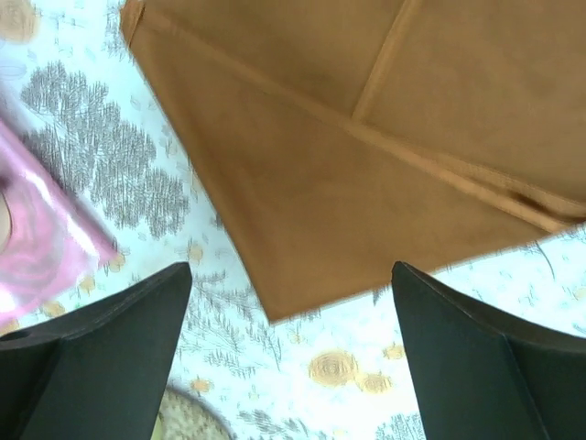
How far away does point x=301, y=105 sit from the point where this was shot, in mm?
223
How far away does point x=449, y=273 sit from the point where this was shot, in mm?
268
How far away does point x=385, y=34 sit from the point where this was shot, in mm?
207
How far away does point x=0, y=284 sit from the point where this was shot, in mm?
268
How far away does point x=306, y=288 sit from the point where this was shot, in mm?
259
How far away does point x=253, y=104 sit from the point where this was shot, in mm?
223
